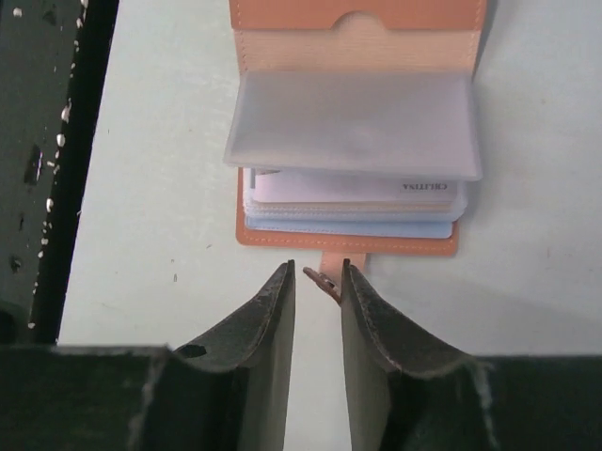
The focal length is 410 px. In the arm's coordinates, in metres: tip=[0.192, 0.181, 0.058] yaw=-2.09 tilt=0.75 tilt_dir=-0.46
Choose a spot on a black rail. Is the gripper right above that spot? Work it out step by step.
Black rail: pixel (4, 160)
Going straight down, the gripper lands at: (322, 246)
Offset right in the image ≈ -0.160 m
Offset up in the image ≈ 0.041 m
Image right, in the arm's axes = (cos(yaw), sin(yaw)) = (cos(-2.09), sin(-2.09)) = (-0.496, -0.868)
Image up, in the arm's axes = (-sin(yaw), cos(yaw)) = (0.868, -0.496)
Move = offset right × image right + offset up × image up = -0.160 × (-0.496, -0.868) + 0.041 × (0.868, -0.496) = (0.115, 0.119) m
Target = tip + move = (0.192, 0.181) + (0.115, 0.119) = (0.307, 0.300) m
Distance to move = √(0.115² + 0.119²) = 0.165 m
Lined up (within 0.02 m)? 0.165 ≥ 0.02, so no
